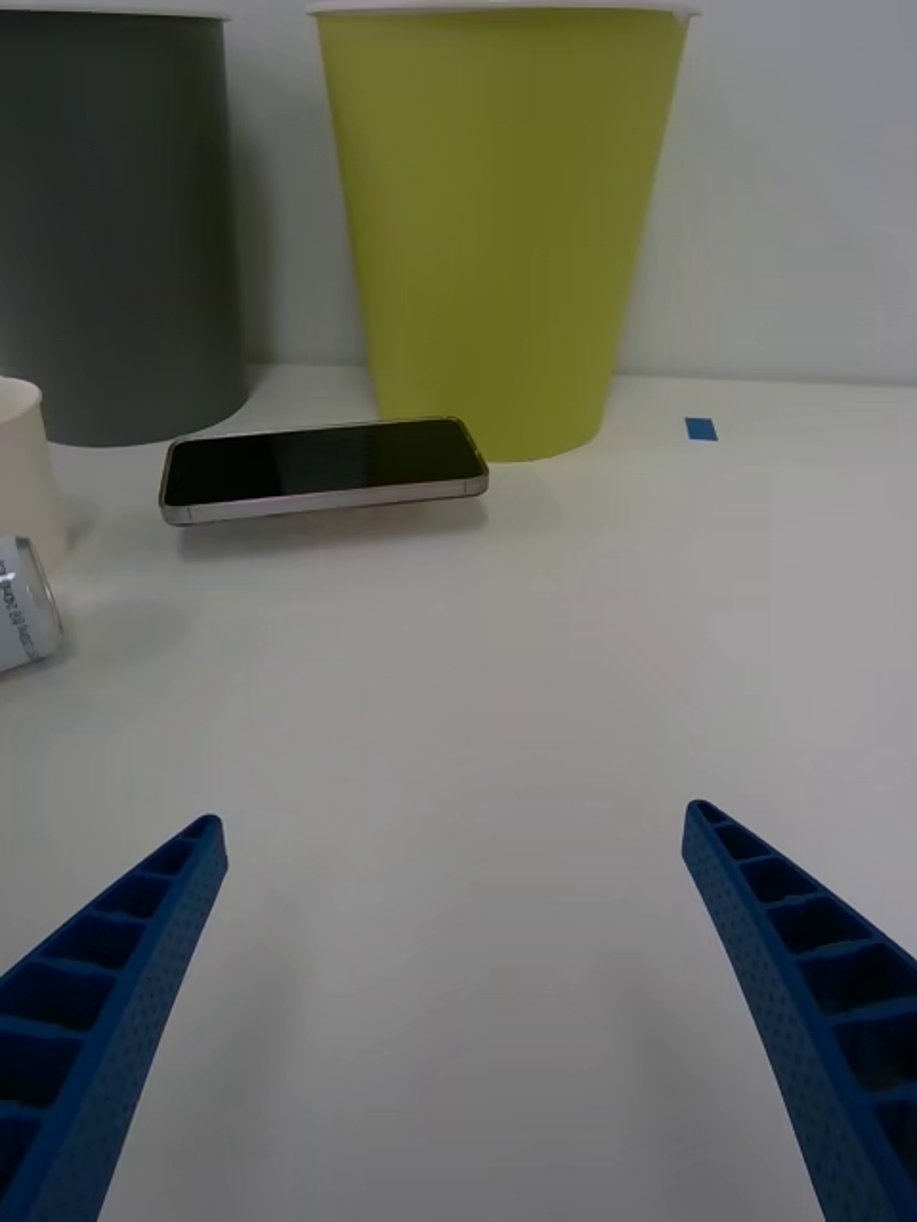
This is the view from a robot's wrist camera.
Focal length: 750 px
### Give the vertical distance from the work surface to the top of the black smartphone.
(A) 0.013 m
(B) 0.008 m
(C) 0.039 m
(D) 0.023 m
C

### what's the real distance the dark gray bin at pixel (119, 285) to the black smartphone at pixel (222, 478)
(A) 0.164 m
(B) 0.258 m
A

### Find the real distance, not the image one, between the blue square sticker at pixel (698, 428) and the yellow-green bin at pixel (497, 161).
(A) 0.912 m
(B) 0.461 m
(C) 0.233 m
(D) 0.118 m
C

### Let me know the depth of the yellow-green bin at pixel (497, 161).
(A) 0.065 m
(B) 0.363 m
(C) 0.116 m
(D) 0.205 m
B

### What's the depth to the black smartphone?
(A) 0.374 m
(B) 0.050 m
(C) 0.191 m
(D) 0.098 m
A

